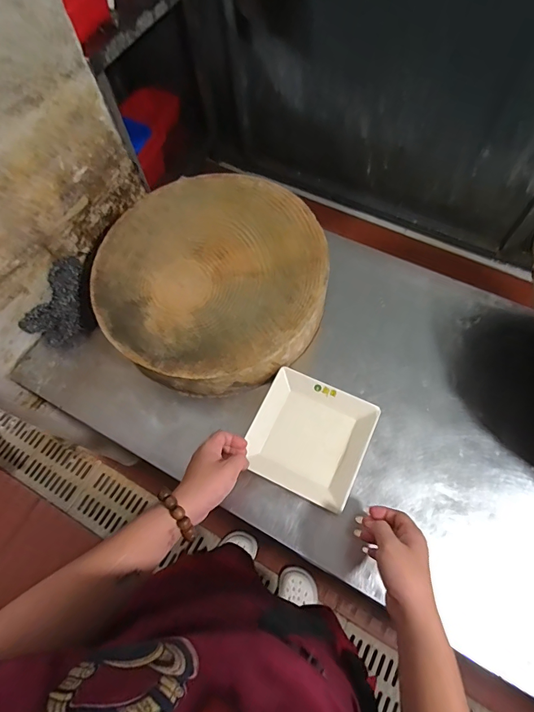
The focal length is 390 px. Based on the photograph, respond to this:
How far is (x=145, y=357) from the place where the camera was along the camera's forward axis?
63.5 cm

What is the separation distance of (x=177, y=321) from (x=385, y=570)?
0.469m

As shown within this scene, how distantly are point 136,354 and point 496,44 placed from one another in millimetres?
1428

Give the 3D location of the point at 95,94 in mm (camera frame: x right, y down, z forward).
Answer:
(-291, -443, 668)

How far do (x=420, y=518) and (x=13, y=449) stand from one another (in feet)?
5.152

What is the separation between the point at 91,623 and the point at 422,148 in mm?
1794

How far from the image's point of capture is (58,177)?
676 millimetres

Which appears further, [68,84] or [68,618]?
[68,84]

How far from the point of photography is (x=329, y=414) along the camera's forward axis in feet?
2.232

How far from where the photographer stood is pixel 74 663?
0.813 feet

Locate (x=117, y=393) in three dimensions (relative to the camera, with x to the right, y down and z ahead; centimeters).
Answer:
(-28.6, 7.2, 75.2)

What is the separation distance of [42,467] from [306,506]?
51.82 inches

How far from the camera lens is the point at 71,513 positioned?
1.472 m

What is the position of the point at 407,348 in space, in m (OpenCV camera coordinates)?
(0.262, -0.014, 0.736)

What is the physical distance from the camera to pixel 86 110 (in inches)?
26.27

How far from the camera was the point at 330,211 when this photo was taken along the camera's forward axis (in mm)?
1990

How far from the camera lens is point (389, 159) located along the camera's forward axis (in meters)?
1.690

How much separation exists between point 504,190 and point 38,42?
1.599m

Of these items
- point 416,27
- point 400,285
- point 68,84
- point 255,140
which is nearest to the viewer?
point 68,84

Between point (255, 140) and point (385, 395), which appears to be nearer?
point (385, 395)

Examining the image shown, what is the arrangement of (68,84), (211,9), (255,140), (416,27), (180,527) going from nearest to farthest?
(180,527) < (68,84) < (416,27) < (211,9) < (255,140)

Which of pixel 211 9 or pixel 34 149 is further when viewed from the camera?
pixel 211 9

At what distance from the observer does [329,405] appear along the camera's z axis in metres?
0.683
